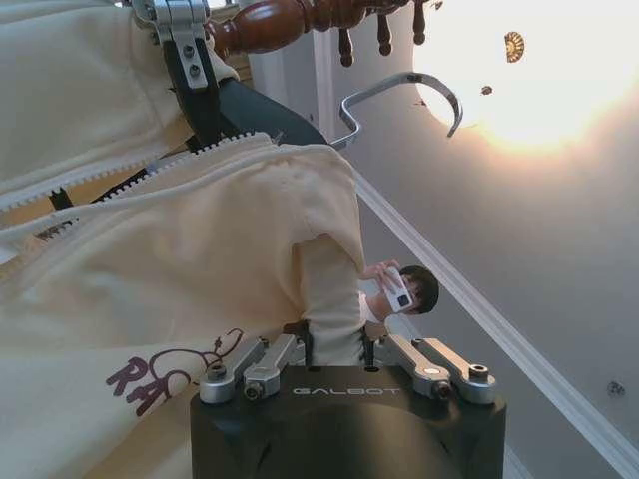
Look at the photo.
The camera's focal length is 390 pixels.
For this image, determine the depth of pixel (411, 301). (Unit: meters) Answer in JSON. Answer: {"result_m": 1.52}
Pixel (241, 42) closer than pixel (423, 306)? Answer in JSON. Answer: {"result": true}
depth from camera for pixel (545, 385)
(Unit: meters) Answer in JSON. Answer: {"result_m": 2.06}
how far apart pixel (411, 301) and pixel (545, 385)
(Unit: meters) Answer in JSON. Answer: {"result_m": 1.14}
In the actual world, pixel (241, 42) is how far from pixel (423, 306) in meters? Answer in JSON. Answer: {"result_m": 1.20}
